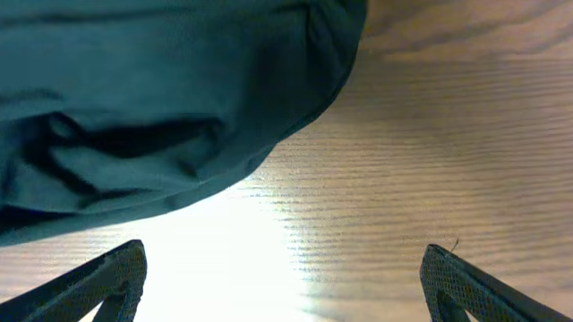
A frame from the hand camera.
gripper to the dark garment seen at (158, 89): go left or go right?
Left.

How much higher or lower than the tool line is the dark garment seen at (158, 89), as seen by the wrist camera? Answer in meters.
0.035 m up.

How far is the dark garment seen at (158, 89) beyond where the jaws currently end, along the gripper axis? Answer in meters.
~0.114 m.

